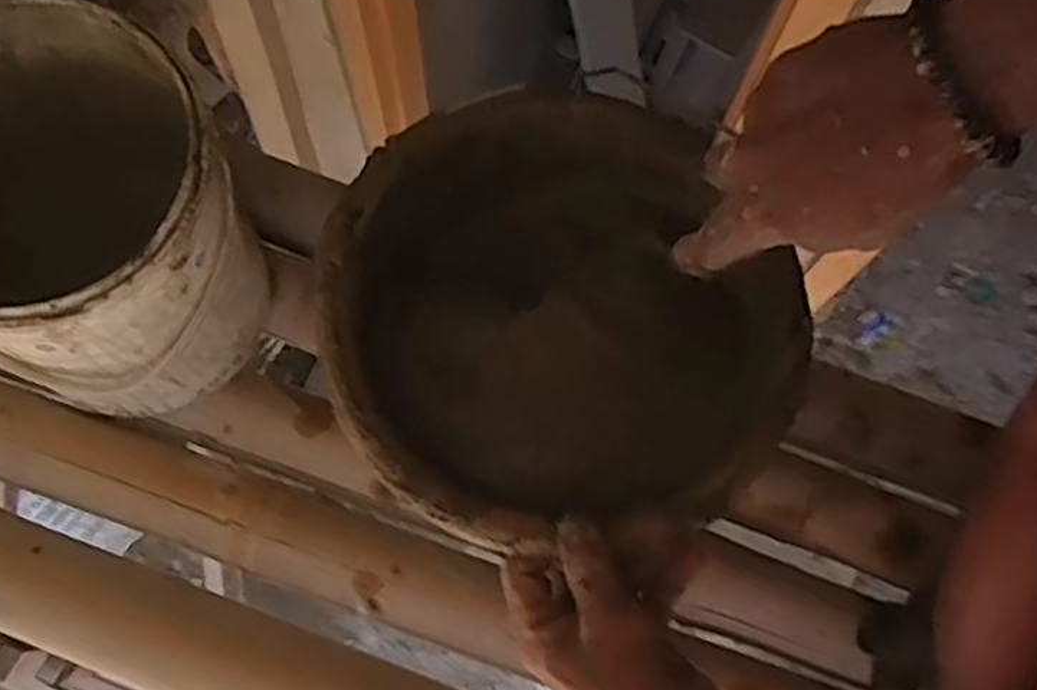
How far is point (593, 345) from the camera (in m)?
0.452
